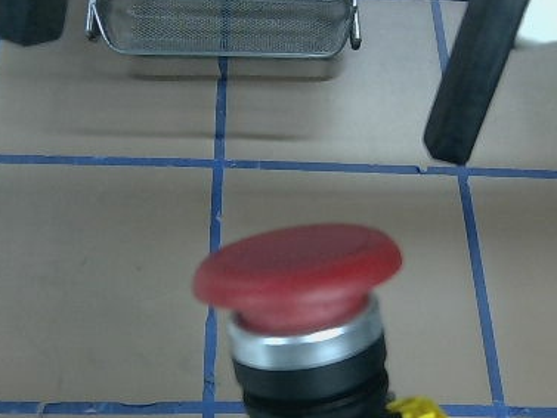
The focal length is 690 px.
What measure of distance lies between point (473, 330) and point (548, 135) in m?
0.239

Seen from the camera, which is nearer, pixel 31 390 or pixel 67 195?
pixel 31 390

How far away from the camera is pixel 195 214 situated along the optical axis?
63.1 centimetres

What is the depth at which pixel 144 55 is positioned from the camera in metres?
0.722

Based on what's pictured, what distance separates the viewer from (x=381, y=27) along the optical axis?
76.9 centimetres

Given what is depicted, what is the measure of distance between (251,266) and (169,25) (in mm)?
658

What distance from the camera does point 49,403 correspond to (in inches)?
20.96

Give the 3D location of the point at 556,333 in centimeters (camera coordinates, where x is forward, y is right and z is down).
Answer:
(59.1, 24.2, 10.8)

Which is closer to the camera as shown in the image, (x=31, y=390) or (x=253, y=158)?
(x=31, y=390)

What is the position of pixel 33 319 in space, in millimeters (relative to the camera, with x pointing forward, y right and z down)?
(568, -205, 93)

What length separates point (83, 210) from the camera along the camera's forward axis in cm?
62.6

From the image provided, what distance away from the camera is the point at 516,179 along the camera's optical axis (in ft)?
2.209

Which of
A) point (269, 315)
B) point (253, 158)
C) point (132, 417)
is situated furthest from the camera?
point (253, 158)

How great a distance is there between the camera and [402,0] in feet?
2.602

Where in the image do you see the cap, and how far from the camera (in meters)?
(300, 268), 0.112 meters

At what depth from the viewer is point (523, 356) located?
1.895ft

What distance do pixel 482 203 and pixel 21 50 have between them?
0.490m

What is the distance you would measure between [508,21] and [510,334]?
19.44 inches
